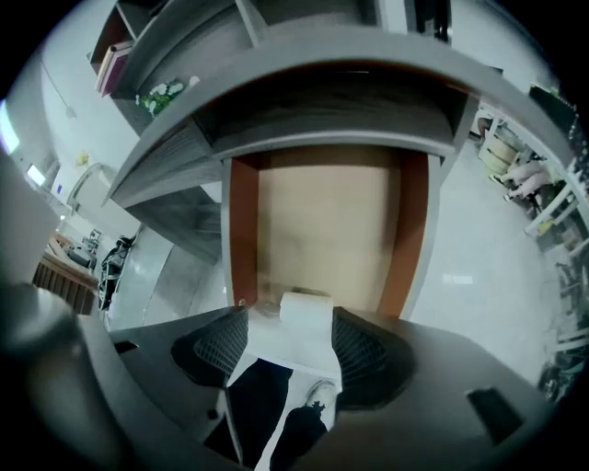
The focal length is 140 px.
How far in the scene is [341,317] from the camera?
0.249 feet

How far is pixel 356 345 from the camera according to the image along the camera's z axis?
0.06 meters

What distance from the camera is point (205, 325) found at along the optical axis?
2.18 inches

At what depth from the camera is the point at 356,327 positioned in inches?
2.48

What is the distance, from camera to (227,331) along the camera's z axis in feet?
0.21

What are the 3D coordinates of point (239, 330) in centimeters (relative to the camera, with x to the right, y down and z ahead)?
(-3.4, 6.1, 7.7)

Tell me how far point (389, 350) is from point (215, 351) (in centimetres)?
8.1

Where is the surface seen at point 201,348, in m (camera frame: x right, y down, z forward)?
(-0.040, 0.048, 0.045)

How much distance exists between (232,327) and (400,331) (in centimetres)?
9.2

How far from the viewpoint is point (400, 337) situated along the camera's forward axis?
0.152 feet

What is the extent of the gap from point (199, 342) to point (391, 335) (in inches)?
3.44

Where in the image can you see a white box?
(304,316)

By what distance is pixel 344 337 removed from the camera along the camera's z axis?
0.07m

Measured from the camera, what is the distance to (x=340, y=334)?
0.07 m
